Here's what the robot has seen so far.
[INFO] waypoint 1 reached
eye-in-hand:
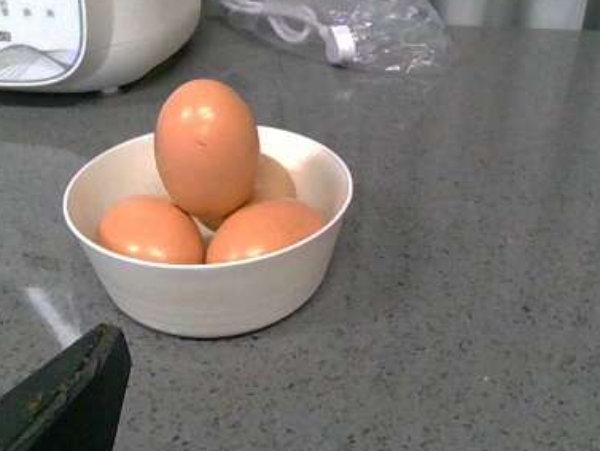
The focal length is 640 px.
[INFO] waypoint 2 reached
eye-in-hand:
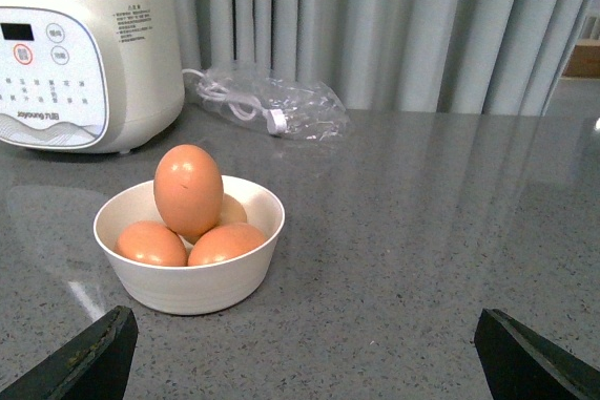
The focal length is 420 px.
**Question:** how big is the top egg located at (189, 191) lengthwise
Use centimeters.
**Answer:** about 6.1 cm

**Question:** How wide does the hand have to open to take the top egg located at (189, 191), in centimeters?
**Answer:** about 4.2 cm

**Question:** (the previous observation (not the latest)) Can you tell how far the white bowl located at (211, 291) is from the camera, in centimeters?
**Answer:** about 22.6 cm

